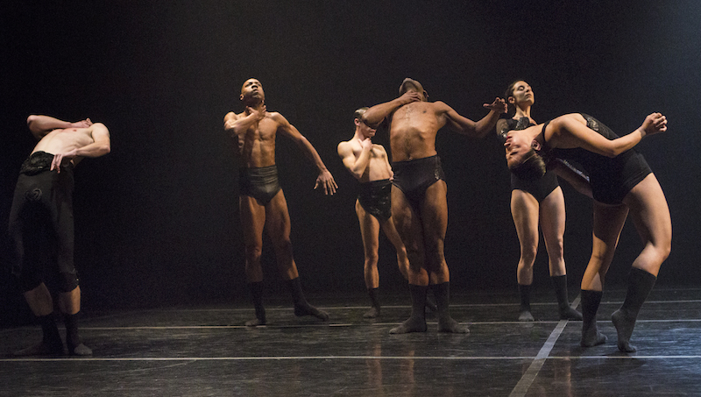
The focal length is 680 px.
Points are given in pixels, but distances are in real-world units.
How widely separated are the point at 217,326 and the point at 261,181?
113cm

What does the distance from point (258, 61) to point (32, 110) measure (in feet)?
7.69

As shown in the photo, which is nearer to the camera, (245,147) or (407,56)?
(245,147)

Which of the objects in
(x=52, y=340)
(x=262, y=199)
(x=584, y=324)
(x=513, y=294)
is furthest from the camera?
(x=513, y=294)

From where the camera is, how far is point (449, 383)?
2764mm

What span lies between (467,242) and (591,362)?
4.17 meters

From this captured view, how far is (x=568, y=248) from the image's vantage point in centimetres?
693

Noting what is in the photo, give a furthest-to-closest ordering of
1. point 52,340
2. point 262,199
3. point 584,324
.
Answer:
point 262,199, point 52,340, point 584,324

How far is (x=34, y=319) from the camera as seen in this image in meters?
6.07

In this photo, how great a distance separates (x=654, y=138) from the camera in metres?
6.66

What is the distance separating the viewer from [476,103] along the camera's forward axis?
7.02 meters

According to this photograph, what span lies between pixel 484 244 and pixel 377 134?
167 centimetres

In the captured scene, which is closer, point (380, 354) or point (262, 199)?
point (380, 354)

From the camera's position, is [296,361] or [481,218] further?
[481,218]

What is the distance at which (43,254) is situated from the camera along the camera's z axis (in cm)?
712

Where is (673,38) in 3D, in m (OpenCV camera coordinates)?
(3.14, -1.55, 6.60)

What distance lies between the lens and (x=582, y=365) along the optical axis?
2.95 m

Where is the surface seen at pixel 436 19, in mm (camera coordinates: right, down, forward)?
(904, -1873, 7105)

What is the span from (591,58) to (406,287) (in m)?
3.01

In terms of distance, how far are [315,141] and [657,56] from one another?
11.7ft

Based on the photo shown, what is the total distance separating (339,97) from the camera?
289 inches

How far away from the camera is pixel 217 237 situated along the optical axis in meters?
7.73

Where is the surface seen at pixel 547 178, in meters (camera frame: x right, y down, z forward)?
(1.33, -0.14, 4.58)
